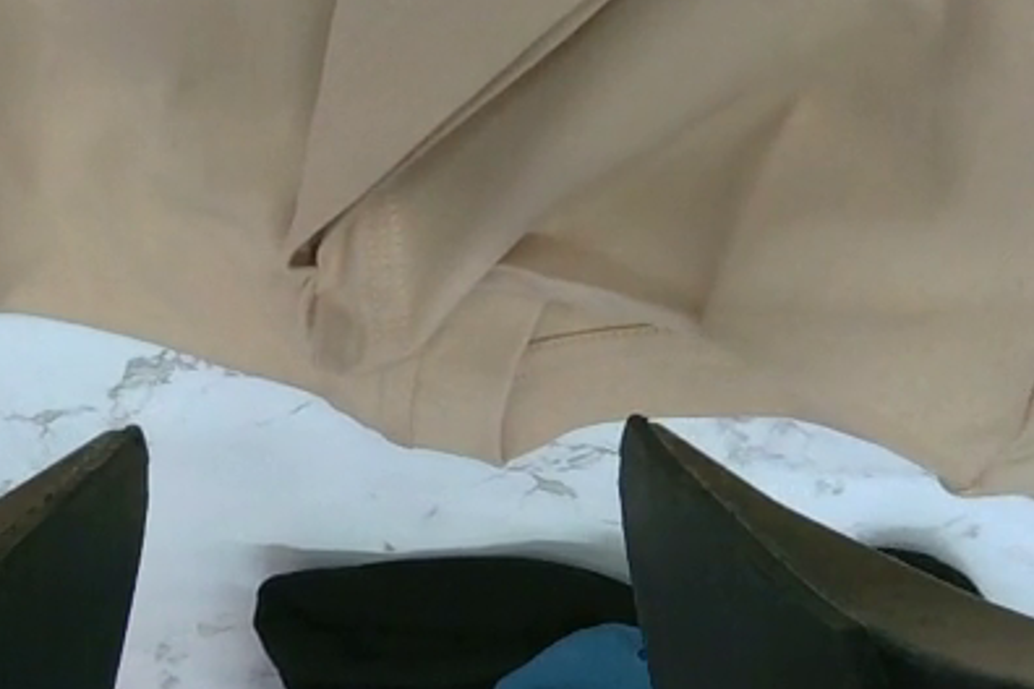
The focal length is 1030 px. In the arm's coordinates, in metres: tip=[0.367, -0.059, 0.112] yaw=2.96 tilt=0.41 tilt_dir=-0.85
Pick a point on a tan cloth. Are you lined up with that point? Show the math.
Tan cloth: at (500, 66)
Where the gripper would land: (507, 194)
Error right in the image: about -0.003 m
Error up in the image: about 0.028 m
Image right, in the arm's axes = (cos(yaw), sin(yaw)) = (cos(2.96), sin(2.96)) = (-0.984, 0.181)
Image up, in the arm's axes = (-sin(yaw), cos(yaw)) = (-0.181, -0.984)
Move = error right * image right + error up * image up = -0.003 * (-0.984, 0.181) + 0.028 * (-0.181, -0.984) = (-0.002, -0.028) m
Target = tip + move = (0.367, -0.059) + (-0.002, -0.028) = (0.365, -0.087) m
Distance to move = sqrt((-0.002)^2 + (-0.028)^2) = 0.028 m
Lined up (within 0.02 m)? 0.028 >= 0.02, so no
